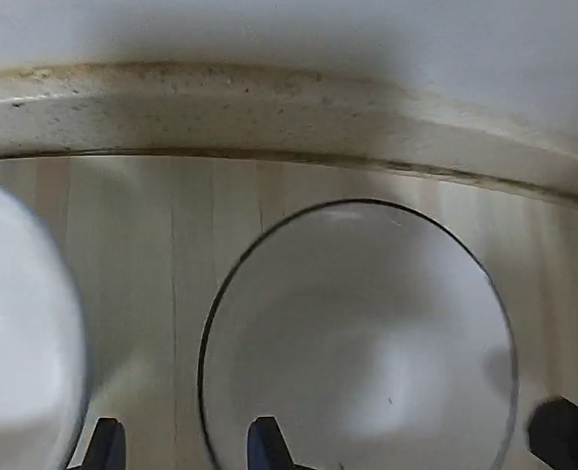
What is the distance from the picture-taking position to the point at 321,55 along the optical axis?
0.660 ft

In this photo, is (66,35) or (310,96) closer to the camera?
(66,35)

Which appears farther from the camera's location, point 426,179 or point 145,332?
point 426,179

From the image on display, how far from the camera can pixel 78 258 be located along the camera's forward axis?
0.18 meters

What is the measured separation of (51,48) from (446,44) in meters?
0.18

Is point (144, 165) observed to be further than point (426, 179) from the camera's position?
No

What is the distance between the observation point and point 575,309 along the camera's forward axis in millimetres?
261

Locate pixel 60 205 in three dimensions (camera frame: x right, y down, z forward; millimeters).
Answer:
(-101, -15, 189)

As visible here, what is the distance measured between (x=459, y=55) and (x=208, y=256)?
157 millimetres

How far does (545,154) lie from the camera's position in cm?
25.4

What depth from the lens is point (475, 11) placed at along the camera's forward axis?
17.8cm

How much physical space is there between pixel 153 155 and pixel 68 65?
0.06m

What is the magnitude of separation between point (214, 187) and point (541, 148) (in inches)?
7.71

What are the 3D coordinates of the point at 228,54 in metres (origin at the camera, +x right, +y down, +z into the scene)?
(-0.023, -0.080, 0.193)

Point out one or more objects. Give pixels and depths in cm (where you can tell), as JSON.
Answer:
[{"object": "cream ledge", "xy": [149, 114]}, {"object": "mat", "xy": [171, 265], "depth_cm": 19.5}]

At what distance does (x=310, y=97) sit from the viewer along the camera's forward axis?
196 millimetres

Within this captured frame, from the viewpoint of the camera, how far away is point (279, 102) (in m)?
0.19

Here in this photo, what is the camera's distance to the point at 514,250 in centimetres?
25.5
